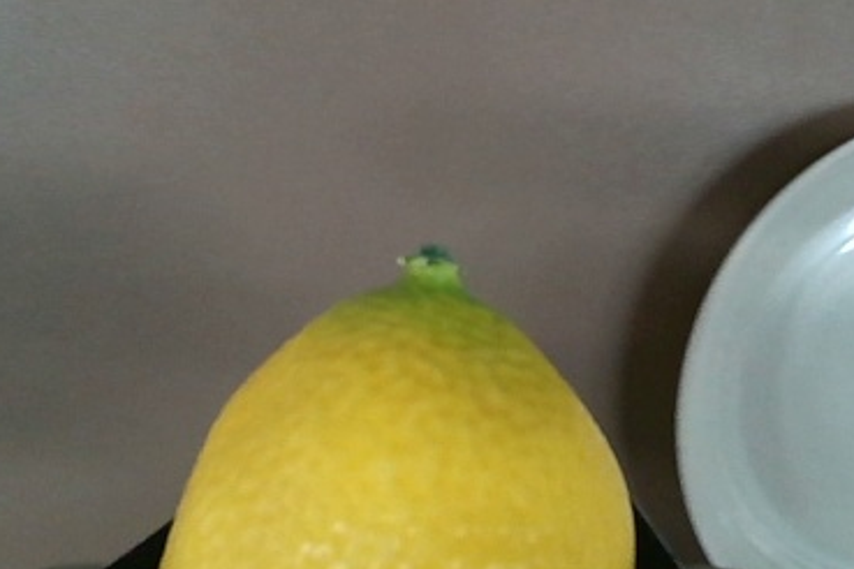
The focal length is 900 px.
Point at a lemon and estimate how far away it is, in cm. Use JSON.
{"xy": [401, 553], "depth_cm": 9.5}
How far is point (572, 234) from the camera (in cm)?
29.2
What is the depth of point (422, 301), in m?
0.123
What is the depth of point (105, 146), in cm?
27.0
